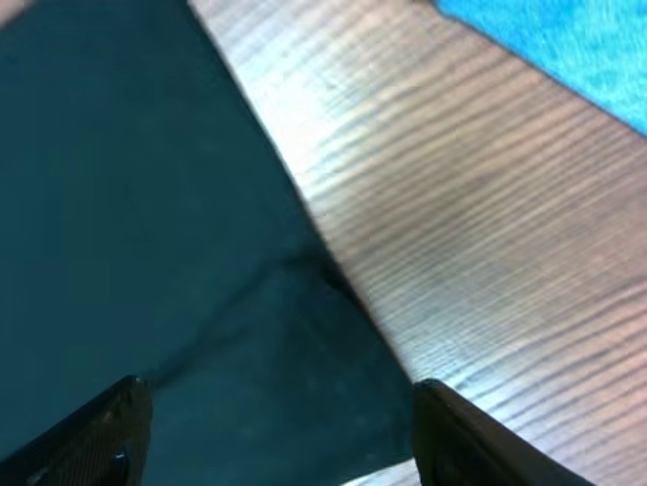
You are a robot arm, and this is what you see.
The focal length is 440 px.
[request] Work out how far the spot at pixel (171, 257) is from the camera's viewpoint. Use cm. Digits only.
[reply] 25.8
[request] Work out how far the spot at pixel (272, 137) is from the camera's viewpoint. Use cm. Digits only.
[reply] 24.5
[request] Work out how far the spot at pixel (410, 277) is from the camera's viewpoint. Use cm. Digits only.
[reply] 25.8
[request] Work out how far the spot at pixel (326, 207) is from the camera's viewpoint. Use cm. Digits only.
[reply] 25.1
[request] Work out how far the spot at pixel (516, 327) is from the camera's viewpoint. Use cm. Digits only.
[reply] 26.2
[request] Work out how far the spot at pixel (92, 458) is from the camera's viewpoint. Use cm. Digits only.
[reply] 6.5
